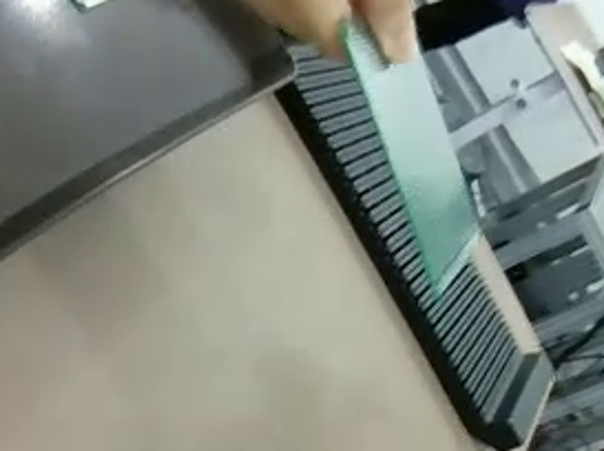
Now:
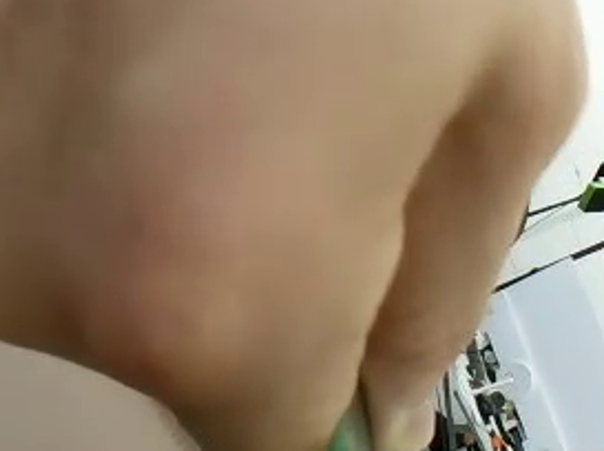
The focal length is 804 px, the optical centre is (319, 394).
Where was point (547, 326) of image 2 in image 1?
out of view
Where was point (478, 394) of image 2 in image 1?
out of view
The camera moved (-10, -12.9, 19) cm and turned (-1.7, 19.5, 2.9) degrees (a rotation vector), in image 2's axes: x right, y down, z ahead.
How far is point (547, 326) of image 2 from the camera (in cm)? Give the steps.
In image 1: out of view, so can't triangulate
Estimated depth ~ 250.5 cm
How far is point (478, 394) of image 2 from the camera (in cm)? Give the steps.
In image 1: out of view, so can't triangulate
Estimated depth ~ 256.9 cm
